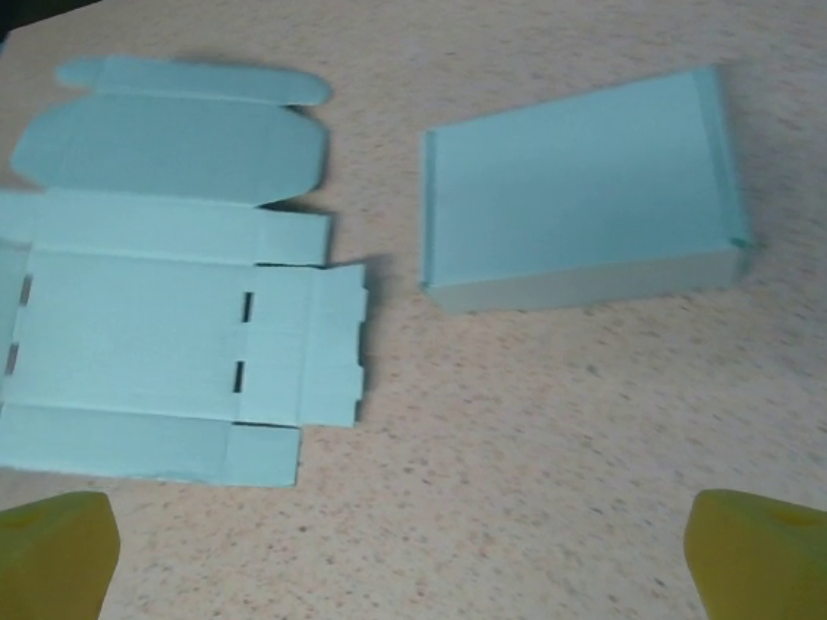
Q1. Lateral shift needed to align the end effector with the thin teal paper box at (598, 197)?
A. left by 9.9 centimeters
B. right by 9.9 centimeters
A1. B.

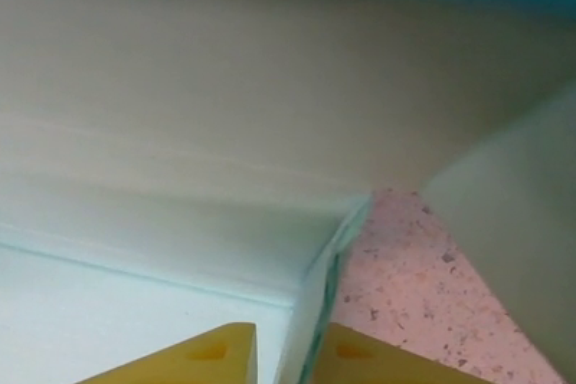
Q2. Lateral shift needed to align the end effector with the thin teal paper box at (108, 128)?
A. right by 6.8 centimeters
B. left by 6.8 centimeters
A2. B.

